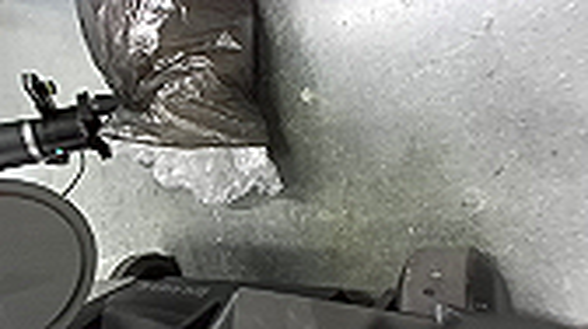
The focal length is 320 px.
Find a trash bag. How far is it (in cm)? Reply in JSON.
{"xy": [169, 47], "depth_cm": 36.3}
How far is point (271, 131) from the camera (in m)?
0.47
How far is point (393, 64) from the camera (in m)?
0.36
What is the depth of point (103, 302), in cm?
42.0
